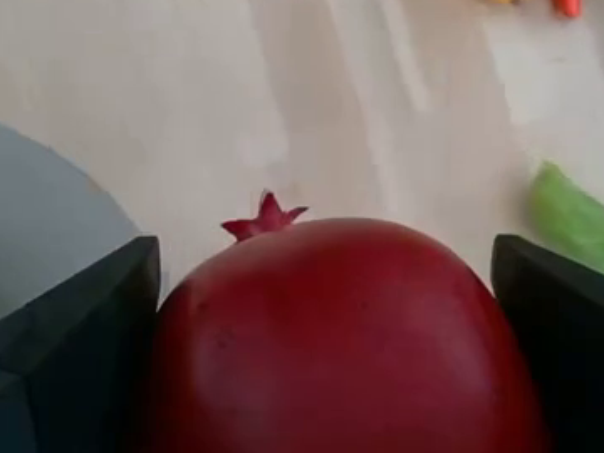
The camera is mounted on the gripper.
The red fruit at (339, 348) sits 3.5 centimetres from the gripper's fingertips.
